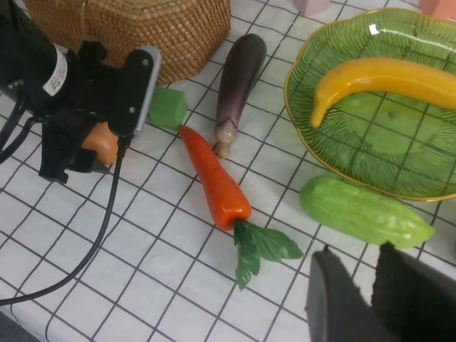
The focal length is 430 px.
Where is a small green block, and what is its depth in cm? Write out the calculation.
Location: (166, 108)
Opposite edges: (163, 127), (173, 89)
Span in pixels = sqrt((173 - 163)**2 + (127 - 89)**2) = 39 px
Actual span ~ 4.6 cm
Depth = focal length * actual span / span in pixels = 430 * 4.6 / 39 = 50.7 cm
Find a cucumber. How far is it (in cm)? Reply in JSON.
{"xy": [364, 218], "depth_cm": 40.6}
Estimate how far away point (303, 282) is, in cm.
42.6
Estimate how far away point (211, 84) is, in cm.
54.7
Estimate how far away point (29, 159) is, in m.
0.527
